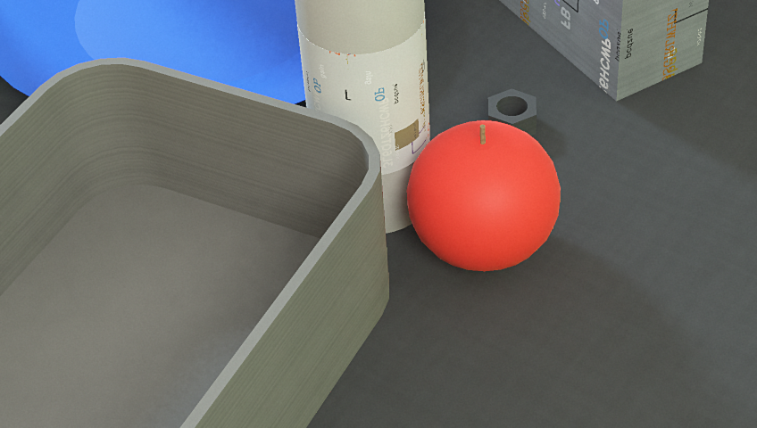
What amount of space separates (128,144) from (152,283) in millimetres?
79

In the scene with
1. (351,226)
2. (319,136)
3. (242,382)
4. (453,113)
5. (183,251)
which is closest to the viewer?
(242,382)

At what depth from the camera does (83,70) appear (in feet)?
2.511

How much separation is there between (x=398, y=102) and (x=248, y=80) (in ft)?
0.541

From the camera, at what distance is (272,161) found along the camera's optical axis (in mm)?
763

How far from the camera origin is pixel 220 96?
0.749 metres

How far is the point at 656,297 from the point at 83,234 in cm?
28.9

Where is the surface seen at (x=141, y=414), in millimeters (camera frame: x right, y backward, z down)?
(-108, -708, 91)

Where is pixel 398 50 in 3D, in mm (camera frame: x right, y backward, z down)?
(9, -715, -75)

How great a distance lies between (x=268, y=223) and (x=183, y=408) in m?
0.124

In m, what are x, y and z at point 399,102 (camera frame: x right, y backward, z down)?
(0.010, -0.736, -0.052)

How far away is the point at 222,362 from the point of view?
0.728m

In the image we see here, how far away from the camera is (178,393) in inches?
28.19

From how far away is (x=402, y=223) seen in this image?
78.9 cm

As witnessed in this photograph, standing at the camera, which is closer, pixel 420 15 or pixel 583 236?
pixel 420 15

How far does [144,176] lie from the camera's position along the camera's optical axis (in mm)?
818

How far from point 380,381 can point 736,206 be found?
21.0 centimetres

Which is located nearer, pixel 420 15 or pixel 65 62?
pixel 420 15

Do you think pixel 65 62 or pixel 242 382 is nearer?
pixel 242 382

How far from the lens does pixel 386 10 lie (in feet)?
2.287

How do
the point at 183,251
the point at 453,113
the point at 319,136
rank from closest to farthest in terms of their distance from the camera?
1. the point at 319,136
2. the point at 183,251
3. the point at 453,113

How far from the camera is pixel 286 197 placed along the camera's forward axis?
776mm

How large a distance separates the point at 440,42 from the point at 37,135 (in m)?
0.255
